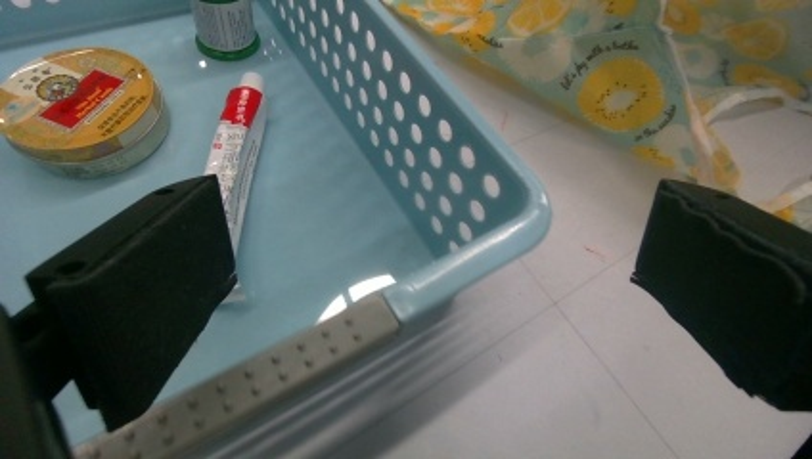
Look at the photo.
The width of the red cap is 0.016 metres.
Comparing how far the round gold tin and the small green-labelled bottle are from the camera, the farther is the small green-labelled bottle.
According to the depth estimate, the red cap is 0.216 metres from the camera.
